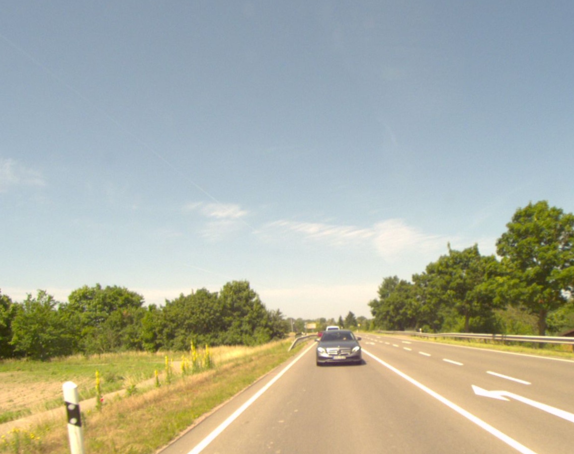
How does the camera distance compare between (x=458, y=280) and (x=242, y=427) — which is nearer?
(x=242, y=427)

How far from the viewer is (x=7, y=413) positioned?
18.5 meters

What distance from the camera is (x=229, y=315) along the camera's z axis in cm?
5825

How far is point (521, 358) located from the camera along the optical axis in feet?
60.7

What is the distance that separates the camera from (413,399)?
30.6 ft

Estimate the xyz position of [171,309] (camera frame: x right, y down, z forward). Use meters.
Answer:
(-12.81, 9.44, 52.21)

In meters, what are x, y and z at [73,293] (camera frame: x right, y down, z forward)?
(-31.02, 10.18, 70.11)

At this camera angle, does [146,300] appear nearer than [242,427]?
No

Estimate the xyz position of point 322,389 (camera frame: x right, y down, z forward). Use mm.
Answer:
(987, 4332, 11716)

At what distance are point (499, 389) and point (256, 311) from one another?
152ft

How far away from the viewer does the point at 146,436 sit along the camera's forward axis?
699cm

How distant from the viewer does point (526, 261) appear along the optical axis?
28841 millimetres

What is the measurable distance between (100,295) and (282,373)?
194 ft

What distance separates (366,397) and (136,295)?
69417 mm

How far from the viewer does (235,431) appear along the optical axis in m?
7.14

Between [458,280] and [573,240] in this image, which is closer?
[573,240]

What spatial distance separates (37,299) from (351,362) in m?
47.9

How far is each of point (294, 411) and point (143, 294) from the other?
68.8 m

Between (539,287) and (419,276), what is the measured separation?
35.2m

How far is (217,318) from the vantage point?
54489 millimetres

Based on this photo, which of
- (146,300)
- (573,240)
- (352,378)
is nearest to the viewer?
(352,378)

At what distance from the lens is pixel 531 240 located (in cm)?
2505

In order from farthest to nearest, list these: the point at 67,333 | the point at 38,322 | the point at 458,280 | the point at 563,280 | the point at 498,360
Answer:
the point at 67,333, the point at 38,322, the point at 458,280, the point at 563,280, the point at 498,360
